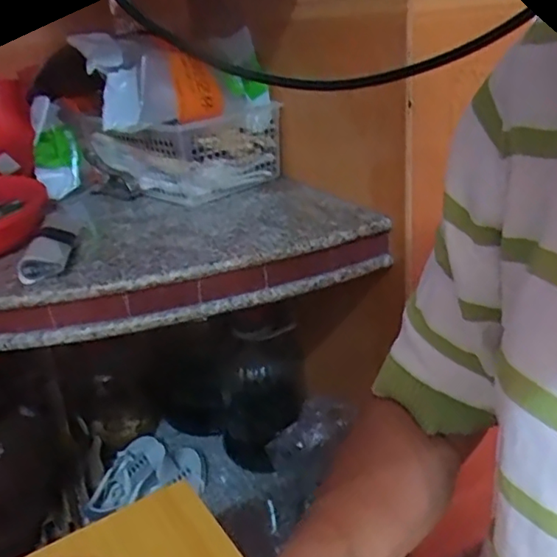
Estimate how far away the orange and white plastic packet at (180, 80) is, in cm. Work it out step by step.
Edge pixels: (86, 69), (258, 64)
Physical size ≈ 23.9 cm
Size in the image = √((258 - 86)² + (69 - 64)²) = 172 px
Focal length ≈ 580 px
Depth = focal length × physical size / size in the image = 580 × 23.9 / 172 = 80.6 cm
